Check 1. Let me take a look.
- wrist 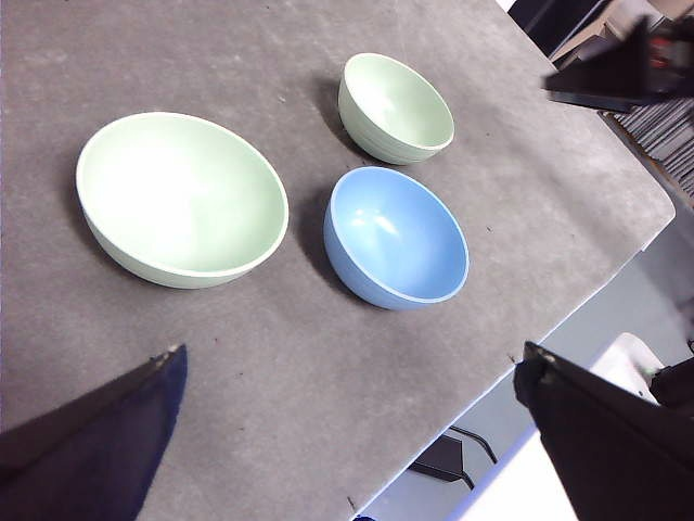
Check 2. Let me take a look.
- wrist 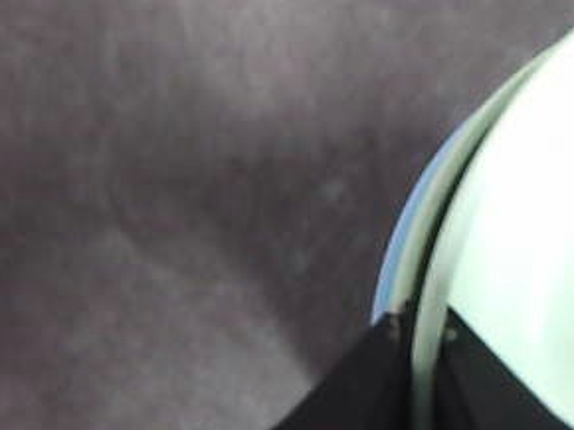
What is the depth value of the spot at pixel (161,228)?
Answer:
218 mm
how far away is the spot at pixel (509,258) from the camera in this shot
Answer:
154 mm
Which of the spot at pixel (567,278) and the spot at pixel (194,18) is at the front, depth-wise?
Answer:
the spot at pixel (567,278)
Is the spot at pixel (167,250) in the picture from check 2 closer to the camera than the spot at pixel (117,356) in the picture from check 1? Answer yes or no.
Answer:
yes
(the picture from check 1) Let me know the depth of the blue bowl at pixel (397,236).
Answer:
474 mm
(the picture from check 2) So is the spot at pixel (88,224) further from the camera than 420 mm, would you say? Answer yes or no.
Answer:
no
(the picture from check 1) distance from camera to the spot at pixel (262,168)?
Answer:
381 mm
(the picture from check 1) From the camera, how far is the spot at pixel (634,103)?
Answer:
377 mm
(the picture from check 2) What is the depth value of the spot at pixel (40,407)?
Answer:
208 mm
